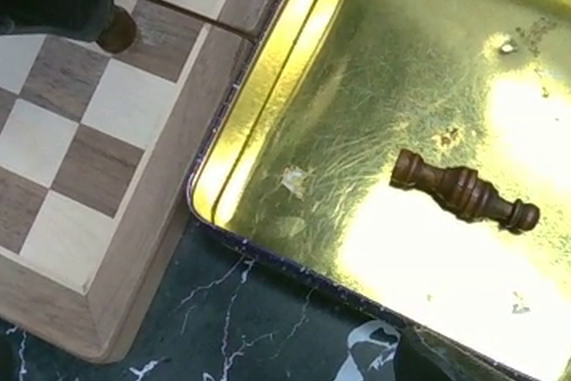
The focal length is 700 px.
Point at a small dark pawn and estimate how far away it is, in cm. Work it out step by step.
Pixel: (466, 196)
Endpoints: (396, 159), (533, 228)
Span in pixels = sqrt((533 - 396)**2 + (228 - 159)**2) = 153 px
True span ~ 5.8 cm
Distance from the camera = focal length * true span / span in pixels = 700 * 5.8 / 153 = 26.5 cm
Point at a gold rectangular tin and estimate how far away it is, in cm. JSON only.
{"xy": [546, 31], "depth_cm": 28.1}
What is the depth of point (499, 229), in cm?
27.6
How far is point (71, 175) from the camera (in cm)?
28.3
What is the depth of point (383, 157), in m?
0.28
